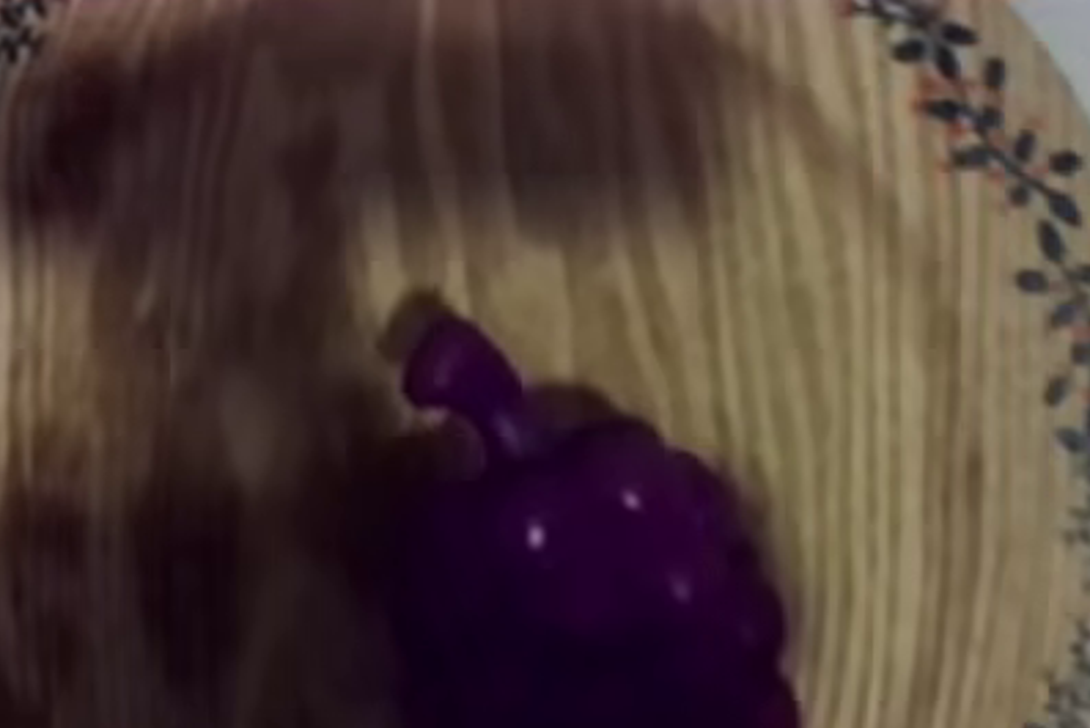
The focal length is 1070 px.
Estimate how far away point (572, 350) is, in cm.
21.9
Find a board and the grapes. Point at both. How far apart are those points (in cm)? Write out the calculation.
Board: pixel (138, 413), depth ≈ 21.4 cm
Grapes: pixel (591, 668), depth ≈ 19.2 cm
Difference across the image ≈ 10.8 cm
Depth difference = 21.4 − 19.2 = 2.2 cm
Distance = √(difference across the image² + depth difference²) = √(10.8² + 2.2²) = 11.0 cm
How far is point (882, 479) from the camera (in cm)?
22.6
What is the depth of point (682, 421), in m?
0.222
